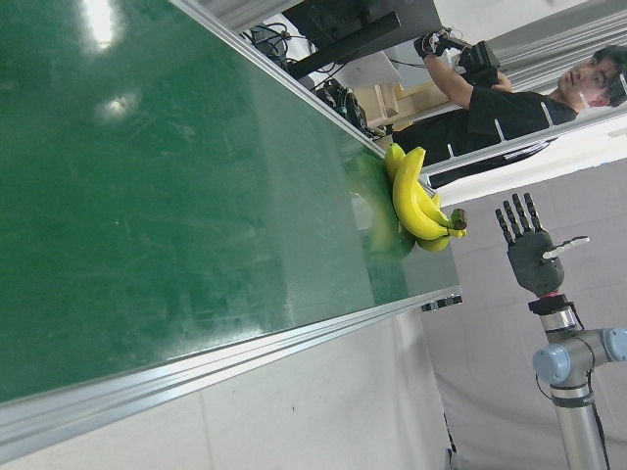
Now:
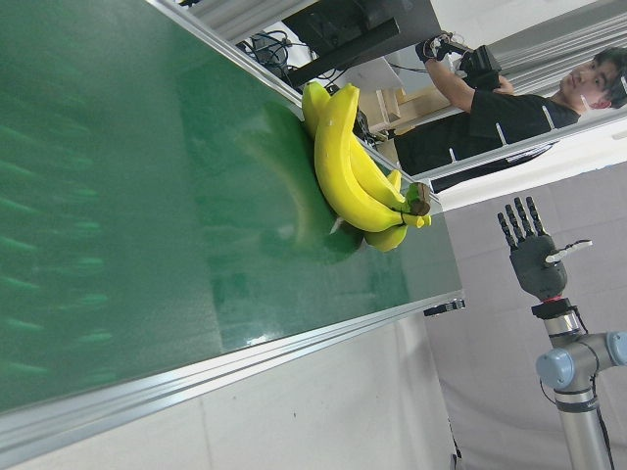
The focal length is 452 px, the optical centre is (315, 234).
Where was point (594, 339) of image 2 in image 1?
[590, 335]
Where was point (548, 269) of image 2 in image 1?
[545, 265]
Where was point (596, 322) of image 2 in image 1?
[592, 318]
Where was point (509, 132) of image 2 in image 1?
[508, 129]
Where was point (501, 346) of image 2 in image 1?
[497, 341]
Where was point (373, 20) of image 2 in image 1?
[374, 13]
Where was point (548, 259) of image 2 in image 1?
[545, 256]
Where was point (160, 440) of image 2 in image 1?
[158, 433]
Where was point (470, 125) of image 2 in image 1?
[469, 122]
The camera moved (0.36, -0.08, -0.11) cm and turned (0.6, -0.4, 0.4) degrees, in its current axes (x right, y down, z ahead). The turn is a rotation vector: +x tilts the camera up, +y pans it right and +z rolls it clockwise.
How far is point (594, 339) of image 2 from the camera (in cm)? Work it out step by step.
Same point in image 1: (590, 335)
Lens distortion: small
Without the rotation = (590, 335) rotated by (-0.6, 0.4, -0.4) degrees = (596, 338)
Disparity in x = 596 - 594 = 2 px, too small to triangulate
Depth ~ 99.9 cm
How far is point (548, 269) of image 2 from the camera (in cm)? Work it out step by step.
Same point in image 1: (545, 265)
Lens distortion: small
Without the rotation = (545, 265) rotated by (-0.6, 0.4, -0.4) degrees = (549, 268)
Disparity in x = 549 - 548 = 1 px, too small to triangulate
Depth ~ 111.5 cm
